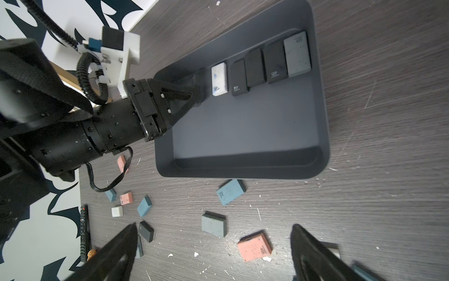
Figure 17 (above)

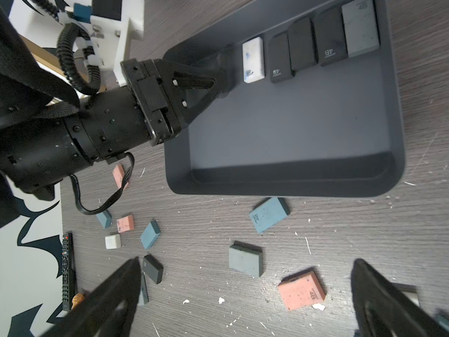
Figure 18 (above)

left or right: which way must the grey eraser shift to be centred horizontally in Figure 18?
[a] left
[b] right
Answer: a
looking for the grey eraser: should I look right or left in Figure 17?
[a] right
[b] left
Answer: a
